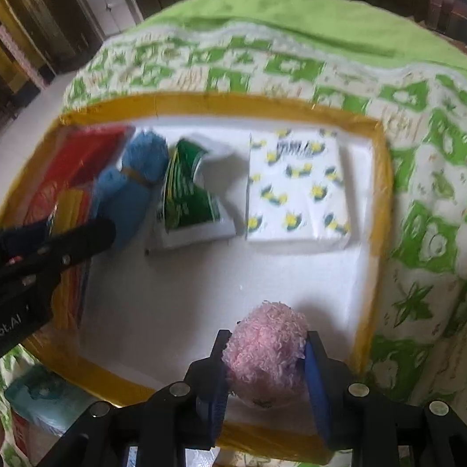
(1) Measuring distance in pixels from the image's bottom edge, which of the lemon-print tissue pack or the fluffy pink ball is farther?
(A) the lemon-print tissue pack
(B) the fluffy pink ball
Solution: (A) the lemon-print tissue pack
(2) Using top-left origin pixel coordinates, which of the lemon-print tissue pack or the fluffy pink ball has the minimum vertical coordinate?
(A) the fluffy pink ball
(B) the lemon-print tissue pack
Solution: (B) the lemon-print tissue pack
